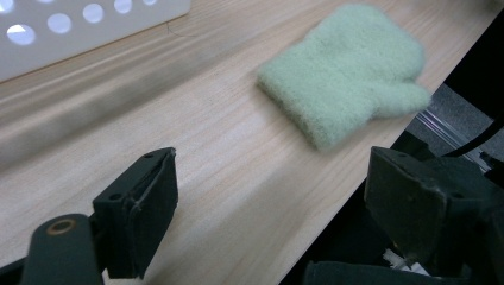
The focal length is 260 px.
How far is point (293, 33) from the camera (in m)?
0.181
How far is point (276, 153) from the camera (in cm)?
13.4
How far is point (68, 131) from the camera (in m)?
0.115
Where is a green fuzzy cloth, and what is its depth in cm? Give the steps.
Position in the image: (338, 80)
Edges: (313, 30), (378, 117)
Size in the image = √((378 - 313)² + (117 - 30)²) = 109 px
Real size ≈ 7.2 cm
Distance = focal length × real size / size in the image = 260 × 7.2 / 109 = 17.2 cm
